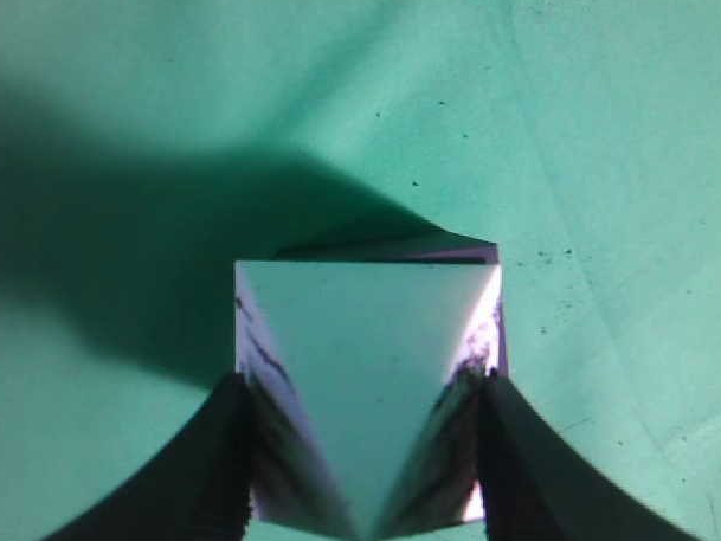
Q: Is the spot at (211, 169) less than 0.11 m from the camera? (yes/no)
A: no
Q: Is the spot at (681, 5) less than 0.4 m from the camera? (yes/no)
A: yes
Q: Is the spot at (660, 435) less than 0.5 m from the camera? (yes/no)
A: yes
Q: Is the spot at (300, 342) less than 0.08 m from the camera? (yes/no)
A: no
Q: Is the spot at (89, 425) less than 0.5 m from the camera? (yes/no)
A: yes
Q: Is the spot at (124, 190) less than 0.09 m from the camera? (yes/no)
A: no
